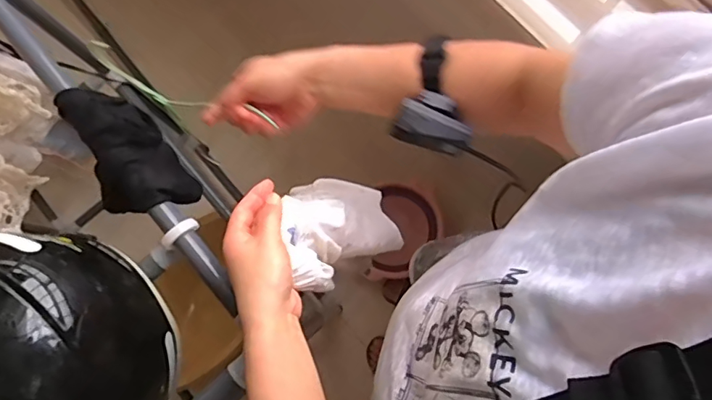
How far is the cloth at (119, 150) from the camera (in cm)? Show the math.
Edge pixels: (86, 89), (145, 212)
Physical size ≈ 14.8 cm
Size in the image = √((145 − 86)² + (212 − 89)²) = 136 px
Focal length ≈ 500 px
Depth = focal length × physical size / size in the image = 500 × 14.8 / 136 = 54.4 cm
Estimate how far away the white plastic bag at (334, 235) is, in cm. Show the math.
Edge pixels: (281, 235), (401, 235)
Physical size ≈ 13.7 cm
Size in the image = 401 − 281 = 120 px
Depth = focal length × physical size / size in the image = 500 × 13.7 / 120 = 57.1 cm
